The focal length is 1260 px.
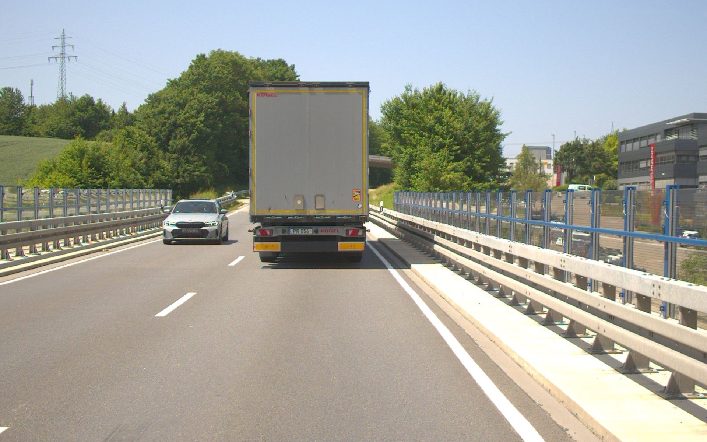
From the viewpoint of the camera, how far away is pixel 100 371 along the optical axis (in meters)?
11.3

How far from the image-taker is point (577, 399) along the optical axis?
30.7ft

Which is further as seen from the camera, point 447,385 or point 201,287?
point 201,287

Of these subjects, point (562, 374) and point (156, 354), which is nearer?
point (562, 374)

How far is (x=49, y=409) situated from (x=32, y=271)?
16.3 metres

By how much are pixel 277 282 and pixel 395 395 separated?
12353 mm

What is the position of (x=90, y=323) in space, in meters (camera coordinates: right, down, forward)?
(-3.10, 1.26, 15.00)

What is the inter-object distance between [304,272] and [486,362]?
14.1 m

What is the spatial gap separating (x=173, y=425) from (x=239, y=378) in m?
2.37

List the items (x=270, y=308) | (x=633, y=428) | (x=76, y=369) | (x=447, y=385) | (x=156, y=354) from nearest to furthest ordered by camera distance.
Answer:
1. (x=633, y=428)
2. (x=447, y=385)
3. (x=76, y=369)
4. (x=156, y=354)
5. (x=270, y=308)

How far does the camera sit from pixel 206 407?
31.3ft

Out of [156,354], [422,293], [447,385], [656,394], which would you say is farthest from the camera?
[422,293]

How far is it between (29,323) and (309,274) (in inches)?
380

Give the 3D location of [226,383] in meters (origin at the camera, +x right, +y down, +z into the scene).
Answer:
(-1.05, 1.39, 10.58)

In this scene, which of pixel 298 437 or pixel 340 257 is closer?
pixel 298 437

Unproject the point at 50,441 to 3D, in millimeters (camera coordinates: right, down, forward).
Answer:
(-1954, 1449, 8191)

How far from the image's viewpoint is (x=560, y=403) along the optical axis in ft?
31.9

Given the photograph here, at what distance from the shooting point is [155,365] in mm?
11764

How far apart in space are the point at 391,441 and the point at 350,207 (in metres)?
18.1

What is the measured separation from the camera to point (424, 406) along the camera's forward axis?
31.3 feet

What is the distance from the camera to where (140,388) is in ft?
34.0

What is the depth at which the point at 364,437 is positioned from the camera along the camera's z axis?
824cm

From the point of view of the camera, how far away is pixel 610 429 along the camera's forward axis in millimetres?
8197
